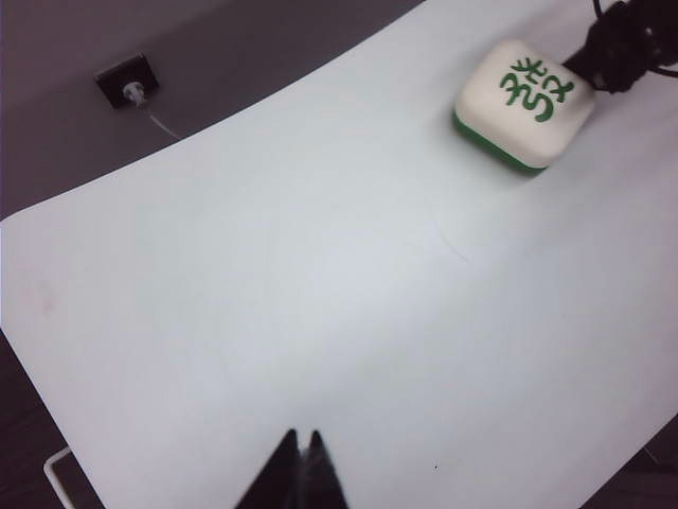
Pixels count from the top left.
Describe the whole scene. A mostly bare white tabletop stands against a dark wall, seen at a slant from above. A rounded cream block with a green base and a green character on top sits near the upper right, with a black object touching it. A dark wall socket with a white plug is at the upper left, and dark gripper tips show at the bottom edge.
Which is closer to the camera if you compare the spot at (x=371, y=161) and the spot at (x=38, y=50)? The spot at (x=371, y=161).
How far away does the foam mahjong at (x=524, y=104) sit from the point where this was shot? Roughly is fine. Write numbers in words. Four hundred seventeen millimetres.
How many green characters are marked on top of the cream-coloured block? One character
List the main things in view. White table, mahjong-style block, black object, wall socket with white plug, gripper tips
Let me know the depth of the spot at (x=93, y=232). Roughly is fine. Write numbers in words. Four hundred six millimetres.
